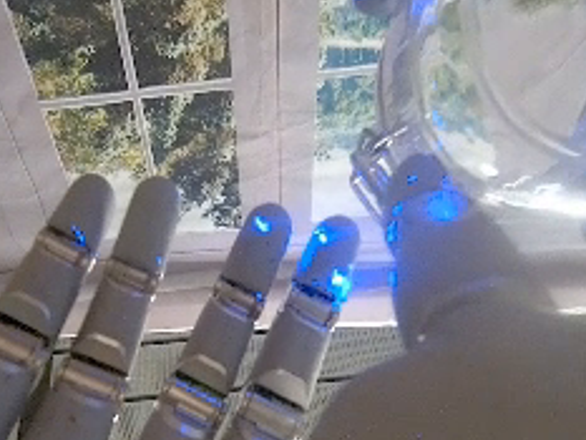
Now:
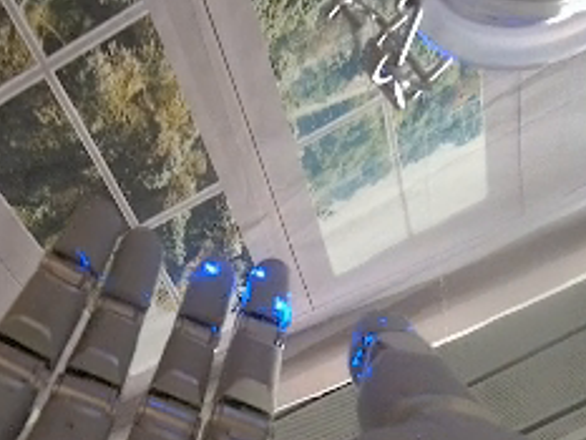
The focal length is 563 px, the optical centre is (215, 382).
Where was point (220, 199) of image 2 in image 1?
[226, 97]
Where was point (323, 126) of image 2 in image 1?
[349, 67]
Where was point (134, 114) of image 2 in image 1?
out of view
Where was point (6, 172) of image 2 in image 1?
out of view
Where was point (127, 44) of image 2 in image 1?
out of view
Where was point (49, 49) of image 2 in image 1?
out of view
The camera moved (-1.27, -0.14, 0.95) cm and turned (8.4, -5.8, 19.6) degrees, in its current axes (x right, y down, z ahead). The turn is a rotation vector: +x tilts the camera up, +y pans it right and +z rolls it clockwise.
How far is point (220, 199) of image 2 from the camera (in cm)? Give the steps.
In image 1: (226, 97)
Lens distortion: small, but non-square pixels can throw off triangulation
Depth by eye ≈ 69.7 cm
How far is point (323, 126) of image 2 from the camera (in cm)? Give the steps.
In image 1: (349, 67)
Lens distortion: small, but non-square pixels can throw off triangulation
Depth by eye ≈ 66.7 cm
